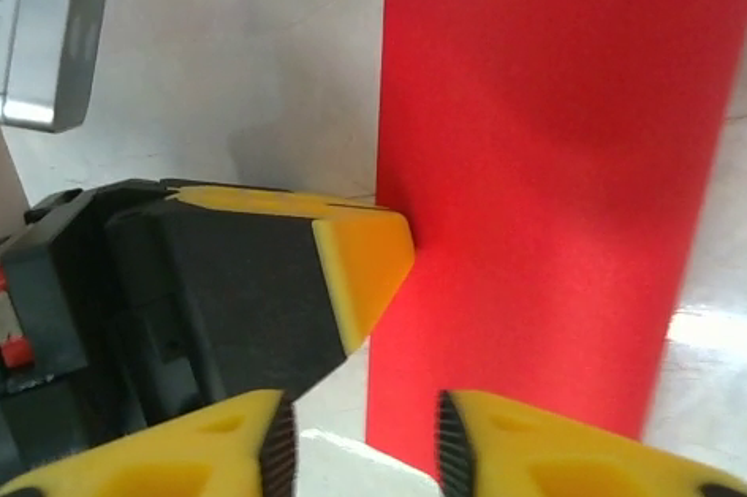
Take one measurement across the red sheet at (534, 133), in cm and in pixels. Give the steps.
Real span: about 8.1 cm
Endpoints: (381, 127), (716, 142)
Span in pixels = sqrt((716 - 381)^2 + (142 - 127)^2) = 335 px
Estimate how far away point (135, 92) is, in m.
0.225
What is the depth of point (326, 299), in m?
0.148
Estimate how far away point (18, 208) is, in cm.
15.7
